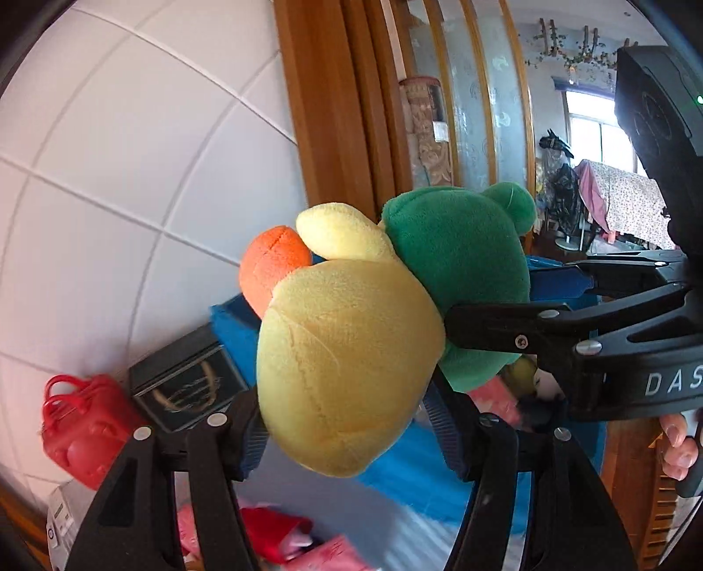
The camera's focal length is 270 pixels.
How far from the spot at (301, 502) is the spot at (275, 492) in mm? about 55 mm
Distance from the spot at (447, 90) to the spot at (570, 244) in mm? about 2799 mm
Looking at this photo, what's the depth of the spot at (557, 164) in mm? about 2294 mm
Quick one: depth of the spot at (208, 124) in mm? about 517 mm
Looking at this photo, what's the depth of the spot at (244, 499) in mm? about 383 mm
What distance separates the spot at (447, 90) from the camera in mm? about 1013 mm
Which is the more distant of the spot at (570, 244) and the spot at (301, 502)? the spot at (570, 244)
